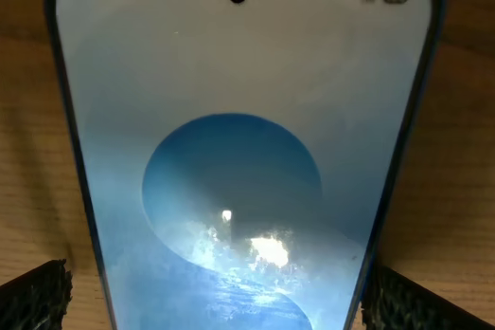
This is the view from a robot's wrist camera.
Operator: How far to the side of the end effector does the phone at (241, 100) lie?
Robot: 0.6 cm right.
